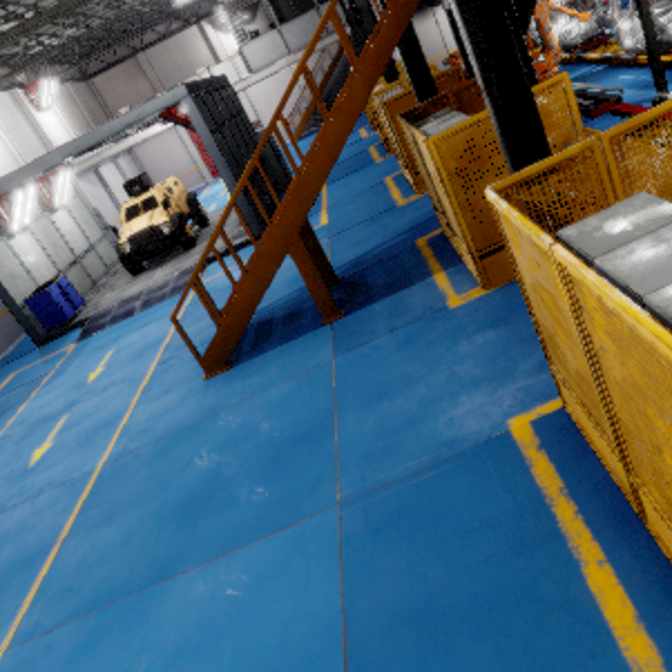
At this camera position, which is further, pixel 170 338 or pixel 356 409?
pixel 170 338

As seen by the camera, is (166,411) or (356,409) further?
(166,411)

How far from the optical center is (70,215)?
30199 millimetres

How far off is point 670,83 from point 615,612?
50.1 feet

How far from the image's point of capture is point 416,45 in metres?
15.1

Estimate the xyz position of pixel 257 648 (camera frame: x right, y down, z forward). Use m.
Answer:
(-0.64, 2.63, 5.76)

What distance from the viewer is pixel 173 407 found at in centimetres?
1239

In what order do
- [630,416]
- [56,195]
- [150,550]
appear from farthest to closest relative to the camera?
[56,195], [150,550], [630,416]

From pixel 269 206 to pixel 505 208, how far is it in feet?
69.0

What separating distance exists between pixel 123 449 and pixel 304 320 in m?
3.87

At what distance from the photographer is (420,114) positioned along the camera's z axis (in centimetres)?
1361

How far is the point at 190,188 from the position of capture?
49939 mm

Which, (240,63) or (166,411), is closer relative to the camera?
(166,411)

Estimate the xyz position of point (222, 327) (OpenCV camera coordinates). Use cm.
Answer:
(-187, -6, 1262)

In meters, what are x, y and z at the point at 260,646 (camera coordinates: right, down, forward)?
(-0.63, 2.61, 5.77)

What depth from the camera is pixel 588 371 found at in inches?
191

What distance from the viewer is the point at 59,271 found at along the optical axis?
26870mm

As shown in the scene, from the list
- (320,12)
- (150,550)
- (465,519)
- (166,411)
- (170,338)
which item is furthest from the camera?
(320,12)

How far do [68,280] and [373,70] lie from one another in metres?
16.4

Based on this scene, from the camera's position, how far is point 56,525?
10.2 meters

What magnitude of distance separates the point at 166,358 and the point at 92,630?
8.60 metres

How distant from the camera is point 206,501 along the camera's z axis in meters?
8.66

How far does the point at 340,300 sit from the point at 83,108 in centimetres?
3576
